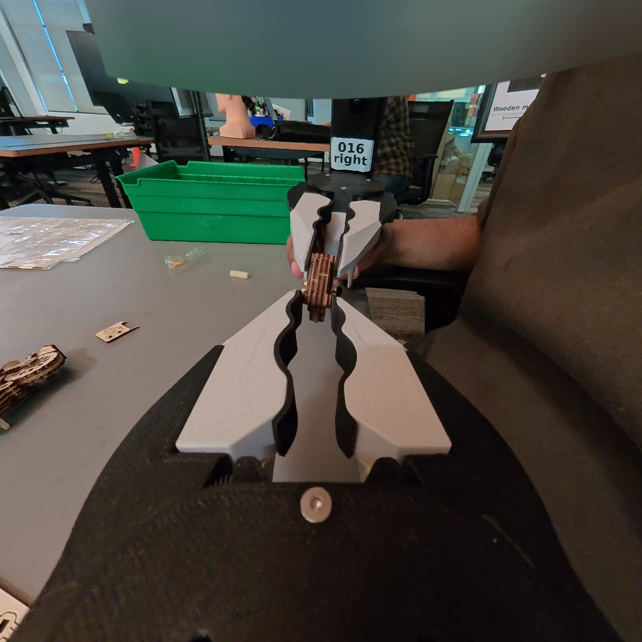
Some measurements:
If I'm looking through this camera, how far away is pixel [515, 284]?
7.6 in from the camera.
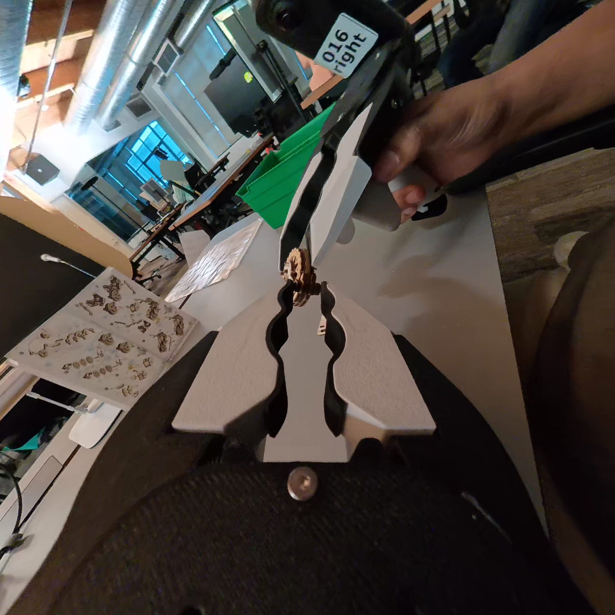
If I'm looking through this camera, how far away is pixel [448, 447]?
2.4 in from the camera.
